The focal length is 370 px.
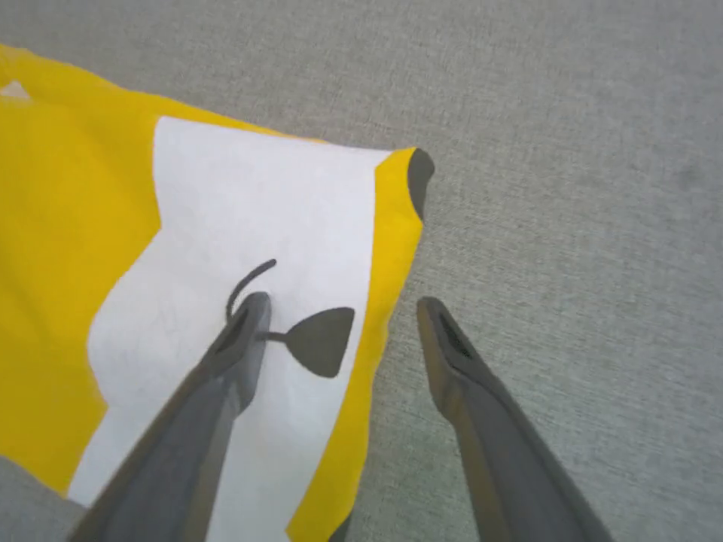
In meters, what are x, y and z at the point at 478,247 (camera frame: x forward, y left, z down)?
(0.140, -0.043, -0.009)

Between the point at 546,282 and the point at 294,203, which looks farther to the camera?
the point at 546,282

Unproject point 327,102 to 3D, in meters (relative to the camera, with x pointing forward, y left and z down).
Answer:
(0.157, 0.015, -0.072)

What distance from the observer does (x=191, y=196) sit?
4.57 inches

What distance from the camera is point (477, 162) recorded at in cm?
14.9

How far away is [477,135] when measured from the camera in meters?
0.152

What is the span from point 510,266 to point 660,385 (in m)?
0.061

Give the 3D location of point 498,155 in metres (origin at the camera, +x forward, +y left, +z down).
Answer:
(0.150, -0.054, -0.045)

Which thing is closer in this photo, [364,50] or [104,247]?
[104,247]

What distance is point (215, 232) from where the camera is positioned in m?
0.115

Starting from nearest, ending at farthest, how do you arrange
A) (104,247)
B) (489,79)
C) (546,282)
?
(104,247) → (546,282) → (489,79)

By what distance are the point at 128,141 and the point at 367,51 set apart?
4.28 inches

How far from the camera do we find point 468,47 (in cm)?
16.6

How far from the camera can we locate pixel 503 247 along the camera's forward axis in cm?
14.0

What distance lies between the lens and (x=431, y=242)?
0.461 ft

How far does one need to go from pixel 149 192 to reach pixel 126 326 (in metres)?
0.044

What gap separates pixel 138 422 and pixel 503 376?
0.119 m

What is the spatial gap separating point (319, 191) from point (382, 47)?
92 millimetres

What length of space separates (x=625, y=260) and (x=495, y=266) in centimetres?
4.5

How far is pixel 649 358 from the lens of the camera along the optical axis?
0.131m

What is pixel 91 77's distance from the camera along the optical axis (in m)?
0.131

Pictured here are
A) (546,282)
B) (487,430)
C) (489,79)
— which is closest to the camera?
(487,430)
